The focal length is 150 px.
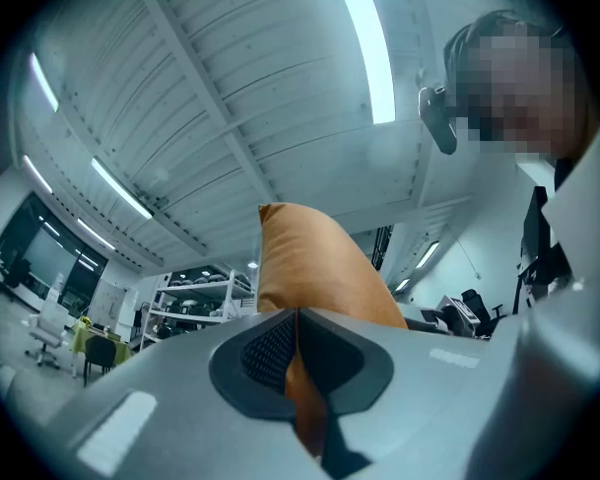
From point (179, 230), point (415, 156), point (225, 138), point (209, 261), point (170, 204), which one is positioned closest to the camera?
point (225, 138)

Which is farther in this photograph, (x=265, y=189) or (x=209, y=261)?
(x=209, y=261)

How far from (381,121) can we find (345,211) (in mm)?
1384

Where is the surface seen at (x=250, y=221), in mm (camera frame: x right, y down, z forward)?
(-762, -291, 2219)

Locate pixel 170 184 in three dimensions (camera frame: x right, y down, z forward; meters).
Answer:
(-1.730, -0.743, 1.539)

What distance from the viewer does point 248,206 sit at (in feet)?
6.521

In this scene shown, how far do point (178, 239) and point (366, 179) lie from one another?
308.9 centimetres

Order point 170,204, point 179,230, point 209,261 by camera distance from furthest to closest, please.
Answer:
point 209,261 → point 179,230 → point 170,204

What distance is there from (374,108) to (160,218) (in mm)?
3036

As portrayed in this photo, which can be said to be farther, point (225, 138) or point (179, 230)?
point (179, 230)

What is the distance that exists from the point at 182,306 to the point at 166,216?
4.863 ft

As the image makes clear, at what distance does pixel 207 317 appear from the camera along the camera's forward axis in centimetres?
133.7

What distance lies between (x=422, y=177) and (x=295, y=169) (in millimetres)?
1588

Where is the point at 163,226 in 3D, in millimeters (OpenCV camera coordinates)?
(-2224, -221, 1887)

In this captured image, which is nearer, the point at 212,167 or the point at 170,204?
the point at 212,167

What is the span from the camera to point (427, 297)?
3.600 metres

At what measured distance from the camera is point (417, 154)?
4.557 feet

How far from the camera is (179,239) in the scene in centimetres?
217.3

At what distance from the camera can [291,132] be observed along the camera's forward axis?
4.127ft

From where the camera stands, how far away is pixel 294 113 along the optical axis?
1116mm

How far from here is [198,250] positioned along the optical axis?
2.538 metres

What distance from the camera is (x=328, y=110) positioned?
1101 mm

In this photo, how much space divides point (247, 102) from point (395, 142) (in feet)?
5.132
